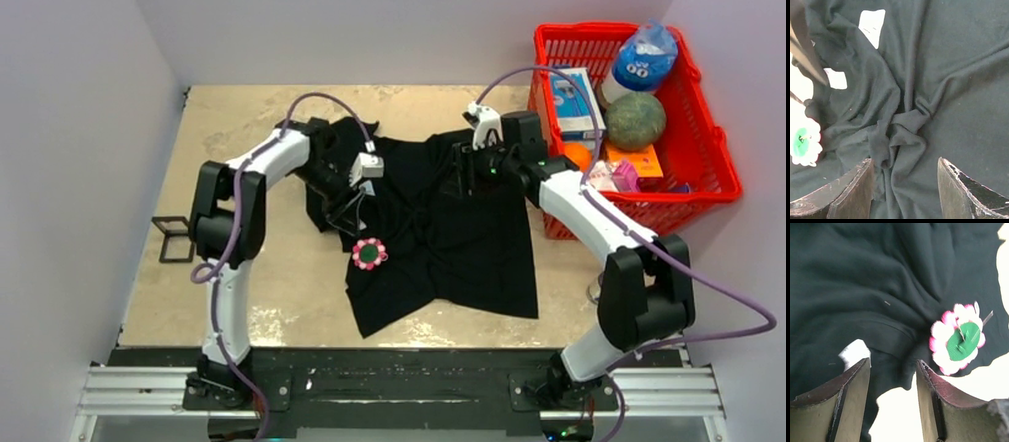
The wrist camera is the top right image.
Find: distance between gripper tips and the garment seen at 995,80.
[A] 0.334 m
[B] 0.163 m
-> B
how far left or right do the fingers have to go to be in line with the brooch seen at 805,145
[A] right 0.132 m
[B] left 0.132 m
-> B
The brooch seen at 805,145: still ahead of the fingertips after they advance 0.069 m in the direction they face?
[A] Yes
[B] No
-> A
